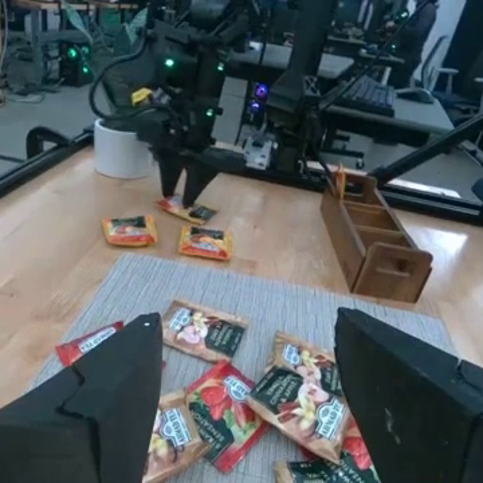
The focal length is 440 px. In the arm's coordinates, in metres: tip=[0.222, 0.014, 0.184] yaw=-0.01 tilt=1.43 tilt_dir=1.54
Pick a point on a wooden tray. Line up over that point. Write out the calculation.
Wooden tray: pixel (384, 263)
Spot straight below the gripper: below the image
Gap right in the image ≈ 0.203 m
Gap up in the image ≈ 0.312 m
Image right, in the arm's axes = (cos(yaw), sin(yaw)) = (cos(-0.01), sin(-0.01)) = (1.000, -0.010)
Image up, in the arm's axes = (-sin(yaw), cos(yaw)) = (0.010, 1.000)
Move = gap right × image right + gap up × image up = 0.203 × (1.000, -0.010) + 0.312 × (0.010, 1.000) = (0.206, 0.310) m
Target = tip + move = (0.222, 0.014) + (0.206, 0.310) = (0.428, 0.324) m
Distance to move = √(0.206² + 0.310²) = 0.372 m
Lined up already (within 0.02 m)? 0.372 ≥ 0.02, so no
